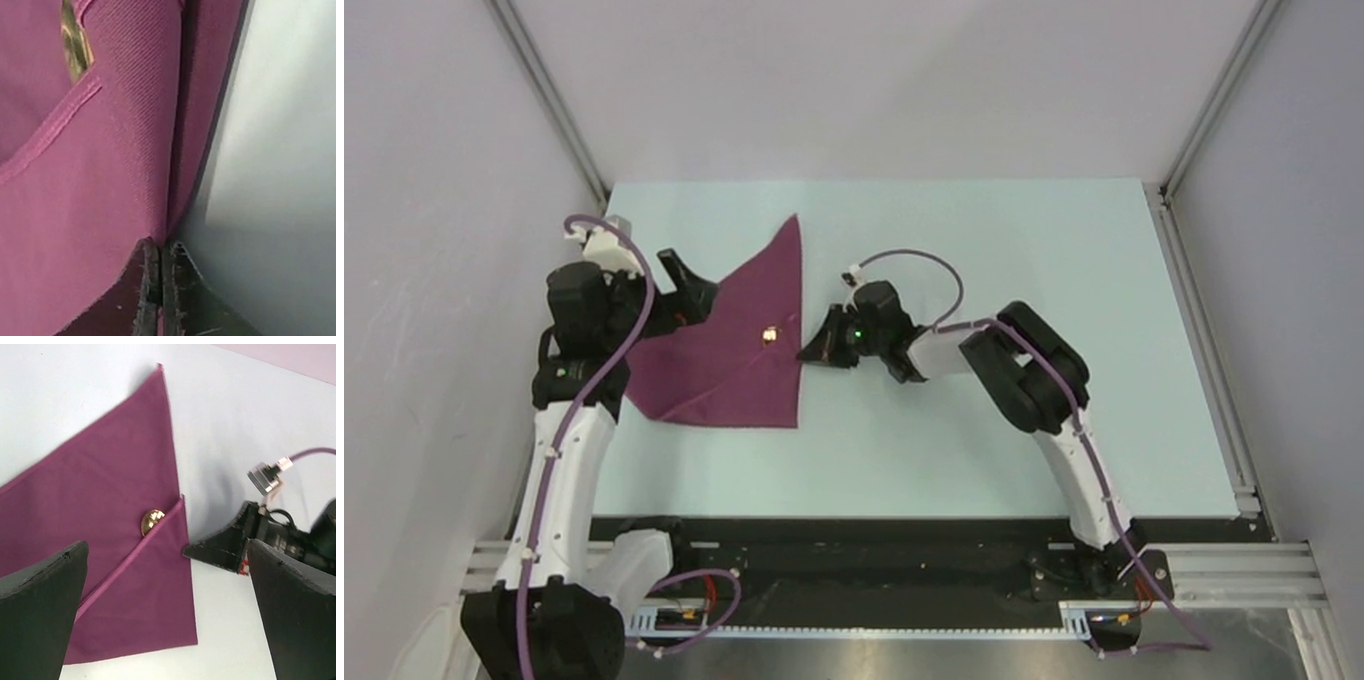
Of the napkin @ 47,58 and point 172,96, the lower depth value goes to point 172,96.
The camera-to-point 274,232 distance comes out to 12 cm.
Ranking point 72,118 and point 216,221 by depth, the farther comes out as point 72,118.
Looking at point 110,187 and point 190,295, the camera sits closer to point 190,295.
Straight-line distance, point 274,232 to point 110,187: 7 cm.
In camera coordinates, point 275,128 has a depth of 11 cm.
